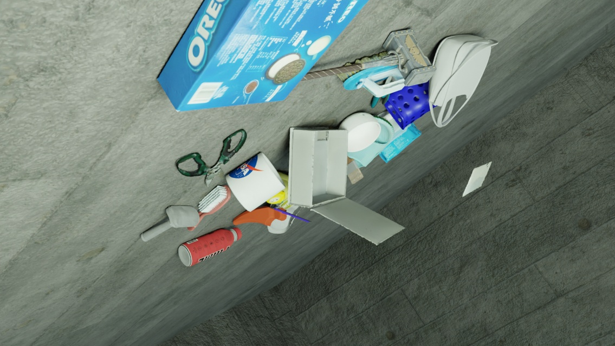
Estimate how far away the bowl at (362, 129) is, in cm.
119.7
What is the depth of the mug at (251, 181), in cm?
106.2
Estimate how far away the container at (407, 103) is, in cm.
122.8
